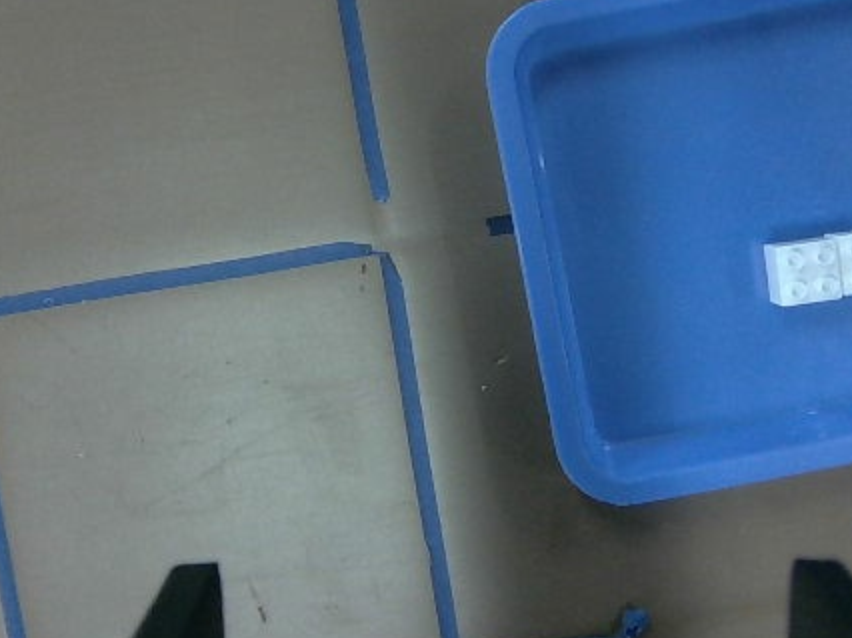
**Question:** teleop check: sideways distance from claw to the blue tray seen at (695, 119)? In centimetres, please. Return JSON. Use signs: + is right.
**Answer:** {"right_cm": 12.4}

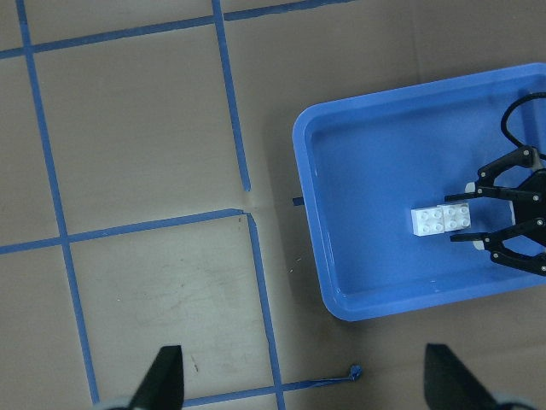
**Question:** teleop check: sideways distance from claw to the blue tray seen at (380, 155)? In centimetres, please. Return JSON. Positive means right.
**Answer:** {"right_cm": 11.9}

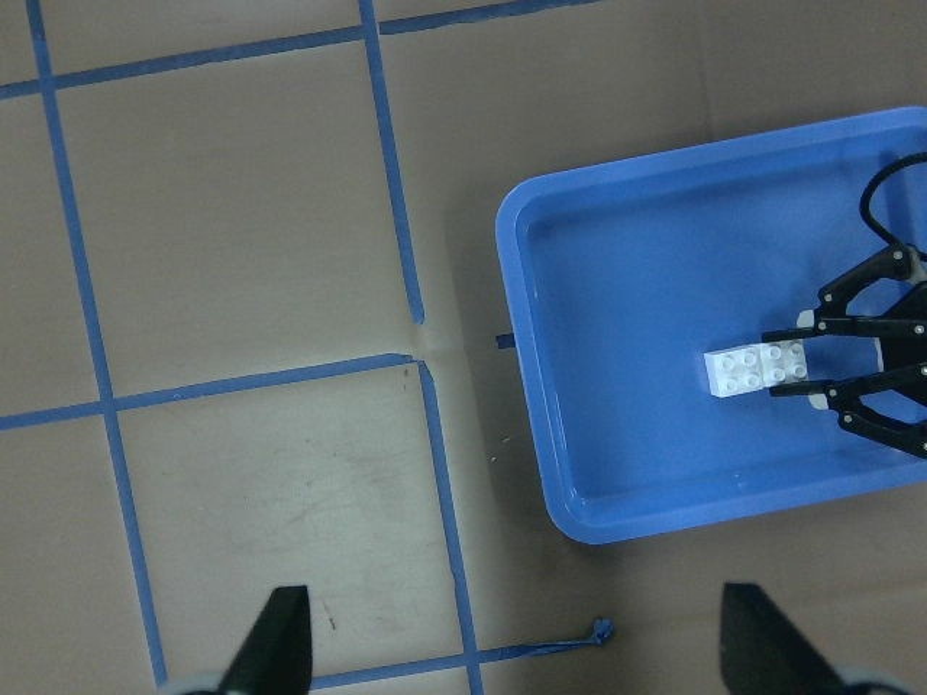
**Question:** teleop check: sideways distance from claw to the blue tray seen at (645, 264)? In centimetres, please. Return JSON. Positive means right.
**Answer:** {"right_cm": 11.8}

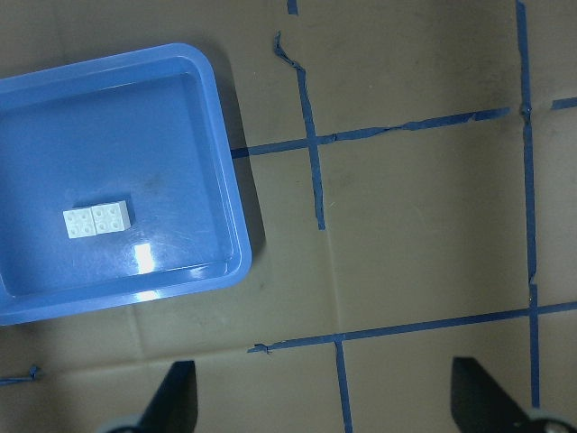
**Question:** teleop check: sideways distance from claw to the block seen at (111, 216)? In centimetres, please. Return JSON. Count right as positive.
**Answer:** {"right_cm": -21.5}

